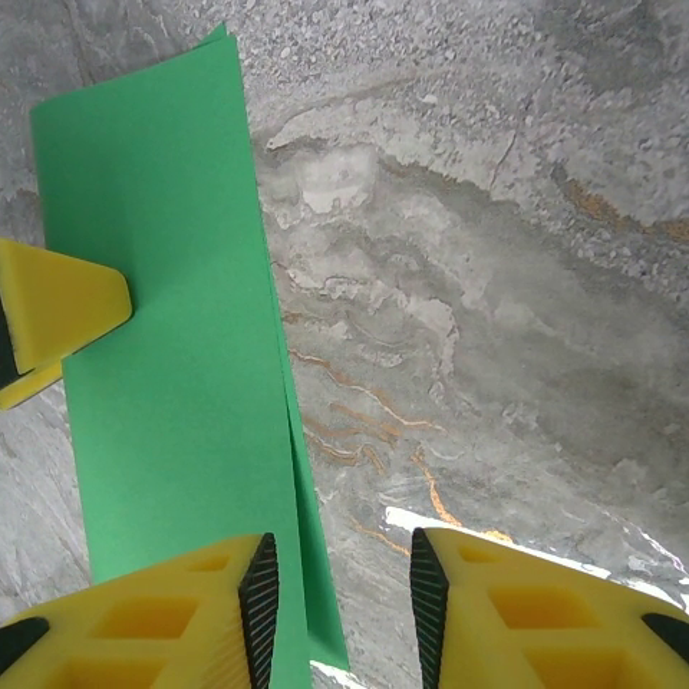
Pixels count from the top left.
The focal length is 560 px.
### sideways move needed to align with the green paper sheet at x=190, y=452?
Roughly 4.8 centimeters to the left for the green paper sheet at x=190, y=452.

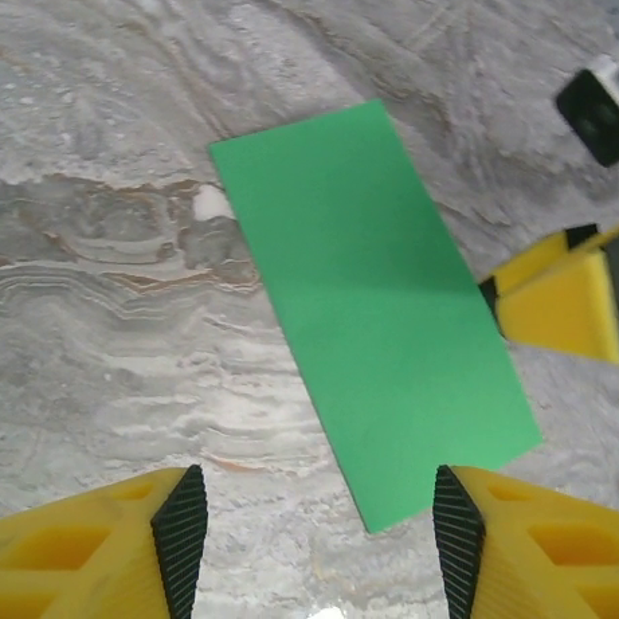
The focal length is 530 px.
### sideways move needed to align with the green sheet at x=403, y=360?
Roughly 3.9 centimeters to the right for the green sheet at x=403, y=360.

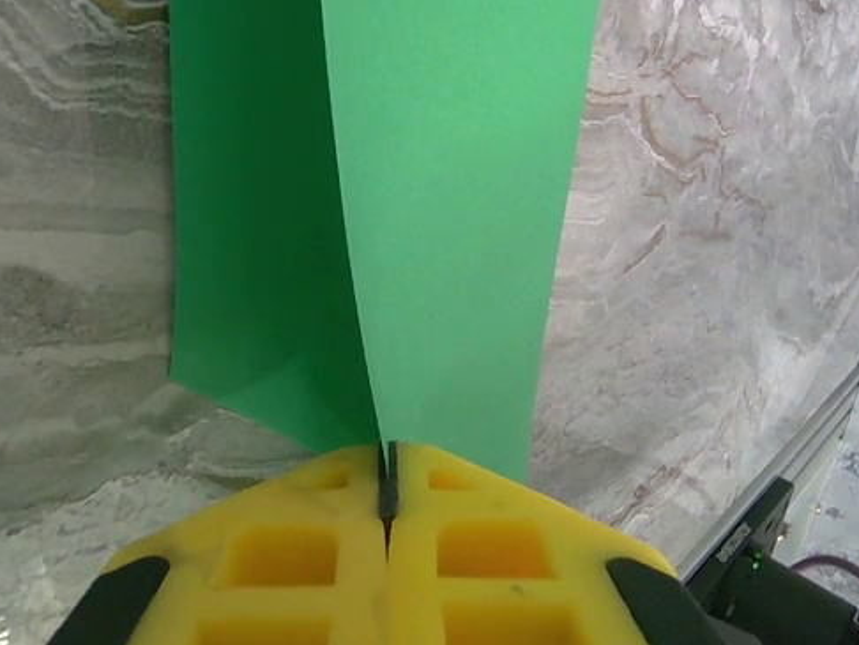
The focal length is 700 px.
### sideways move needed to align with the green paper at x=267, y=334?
Roughly 1.7 centimeters to the left for the green paper at x=267, y=334.

